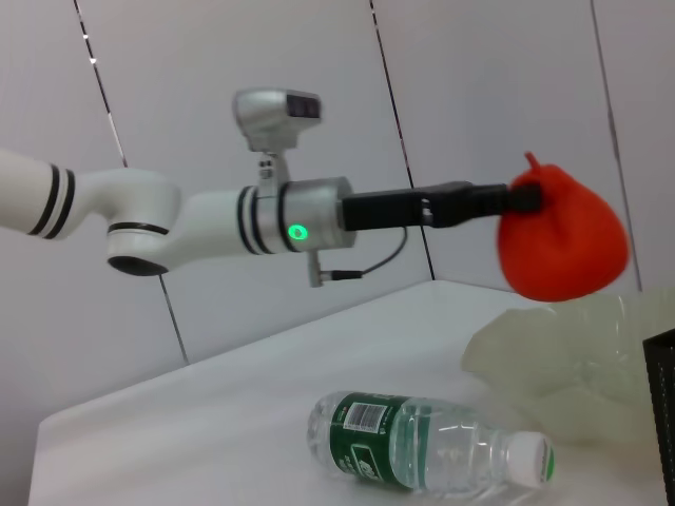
What distance is the plate at (570, 353) from the camera at? I need it in centimeters. A rough figure will do. Reply in plain English. -> From where the picture was taken, the plate at (570, 353) is about 56 cm away.
Pixel (390, 66) or pixel (417, 215): which one is nearer the camera? Reply in plain English. -> Of pixel (390, 66) and pixel (417, 215), the shallower in depth is pixel (417, 215).
checking depth order, pixel (236, 475) or pixel (406, 255) nearer the camera? Reply in plain English. -> Of pixel (236, 475) and pixel (406, 255), the one in front from the camera's view is pixel (236, 475).
I'm trying to figure out how much farther back pixel (145, 120) is than pixel (442, 419). Any idea? I need it in centimeters. A rough figure will do. Reply in plain English. -> Compared with pixel (442, 419), pixel (145, 120) is farther from the lens by 42 cm.
How much distance separates the camera from pixel (536, 413)? I need it in centimeters. A rough figure will do. Reply in plain English. -> The estimated depth of pixel (536, 413) from the camera is 51 cm.
For the log: distance between pixel (145, 120) and the plate at (570, 353)? I need it in centimeters. A rough figure will do. Reply in plain English. -> The Euclidean distance from pixel (145, 120) to the plate at (570, 353) measures 60 cm.
